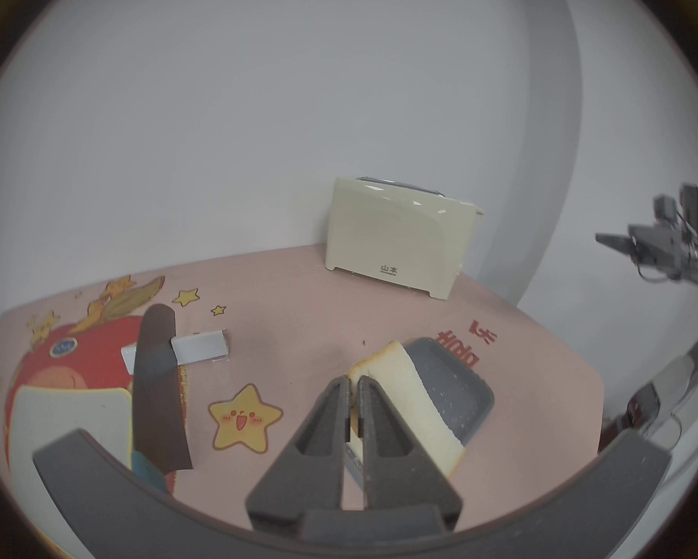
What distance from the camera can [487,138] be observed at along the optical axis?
42.8cm

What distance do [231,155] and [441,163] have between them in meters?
0.463

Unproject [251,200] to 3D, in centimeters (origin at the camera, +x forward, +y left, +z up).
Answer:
(31.7, 17.2, 14.0)

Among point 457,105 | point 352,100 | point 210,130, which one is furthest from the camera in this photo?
point 457,105

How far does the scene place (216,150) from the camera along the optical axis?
23.9cm

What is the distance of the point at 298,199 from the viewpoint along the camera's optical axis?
359 mm

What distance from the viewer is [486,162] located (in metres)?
0.484

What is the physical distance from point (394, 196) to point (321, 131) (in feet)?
0.604

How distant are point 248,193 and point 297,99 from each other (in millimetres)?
177

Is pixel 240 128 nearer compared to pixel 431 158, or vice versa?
pixel 240 128

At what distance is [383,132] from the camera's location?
333mm

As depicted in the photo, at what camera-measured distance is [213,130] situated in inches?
8.59

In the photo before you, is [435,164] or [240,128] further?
[435,164]

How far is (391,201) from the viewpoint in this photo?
0.251m

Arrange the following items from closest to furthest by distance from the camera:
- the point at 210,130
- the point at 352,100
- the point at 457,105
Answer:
the point at 210,130 < the point at 352,100 < the point at 457,105

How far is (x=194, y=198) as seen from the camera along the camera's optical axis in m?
0.266

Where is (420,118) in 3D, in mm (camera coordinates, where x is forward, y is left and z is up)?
(337, -152, 339)

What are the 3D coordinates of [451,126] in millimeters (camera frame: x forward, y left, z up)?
(371, -244, 364)

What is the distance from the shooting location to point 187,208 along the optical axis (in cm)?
26.8

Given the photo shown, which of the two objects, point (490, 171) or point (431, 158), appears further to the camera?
point (490, 171)

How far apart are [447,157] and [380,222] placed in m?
0.341

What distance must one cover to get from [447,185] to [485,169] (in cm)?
18.3

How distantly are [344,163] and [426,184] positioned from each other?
0.229m
